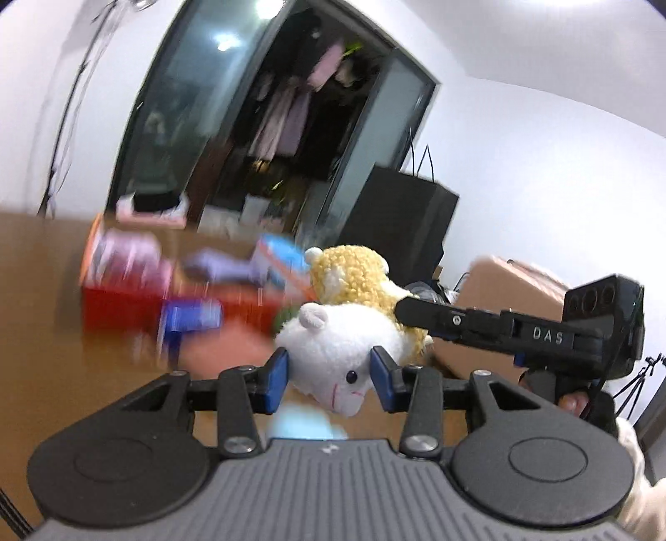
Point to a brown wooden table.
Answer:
(50,333)

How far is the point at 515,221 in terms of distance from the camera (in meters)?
2.27

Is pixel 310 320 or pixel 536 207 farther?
pixel 536 207

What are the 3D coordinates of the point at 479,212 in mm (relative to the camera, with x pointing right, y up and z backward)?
(1333, 593, -2521)

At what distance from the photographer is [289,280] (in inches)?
20.29

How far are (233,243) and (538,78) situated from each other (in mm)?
2974

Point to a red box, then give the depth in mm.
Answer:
(124, 307), 286 mm

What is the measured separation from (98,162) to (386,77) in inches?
90.12

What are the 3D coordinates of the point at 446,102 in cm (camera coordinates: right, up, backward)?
(116.5, 175.6, -260.5)

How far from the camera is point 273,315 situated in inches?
16.74

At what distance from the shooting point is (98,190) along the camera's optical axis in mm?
1408

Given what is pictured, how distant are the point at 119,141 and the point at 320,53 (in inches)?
73.48

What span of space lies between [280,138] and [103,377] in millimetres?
3224

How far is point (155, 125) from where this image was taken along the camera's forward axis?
5.091 feet

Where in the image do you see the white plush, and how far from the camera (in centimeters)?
(333, 354), 14.2 centimeters

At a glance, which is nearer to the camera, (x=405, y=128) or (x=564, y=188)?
(x=564, y=188)

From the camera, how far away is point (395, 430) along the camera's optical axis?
35.2 centimetres

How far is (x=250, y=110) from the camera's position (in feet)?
9.48

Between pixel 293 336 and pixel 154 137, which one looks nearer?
pixel 293 336

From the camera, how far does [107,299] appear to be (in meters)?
0.27
